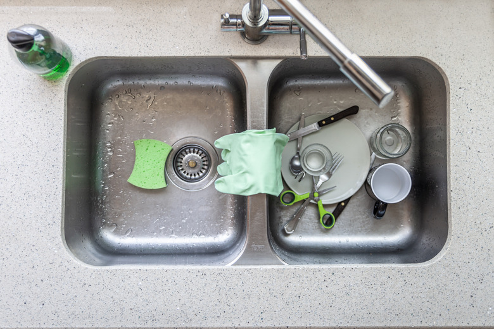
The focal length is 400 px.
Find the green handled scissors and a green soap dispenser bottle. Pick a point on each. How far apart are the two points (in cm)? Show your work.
Green handled scissors: pixel (308, 198), depth ≈ 83.8 cm
Green soap dispenser bottle: pixel (40, 51), depth ≈ 69.6 cm
Difference across the image ≈ 56.1 cm
Depth difference = 83.8 − 69.6 = 14.2 cm
Distance = √(difference across the image² + depth difference²) = √(56.1² + 14.2²) = 57.9 cm
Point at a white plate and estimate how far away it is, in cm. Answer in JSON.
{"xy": [335, 143], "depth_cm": 85.4}
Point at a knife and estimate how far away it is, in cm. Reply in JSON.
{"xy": [322, 123], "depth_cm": 84.2}
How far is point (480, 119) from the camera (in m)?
0.751
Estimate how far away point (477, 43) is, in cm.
76.1
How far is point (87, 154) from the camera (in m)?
0.835
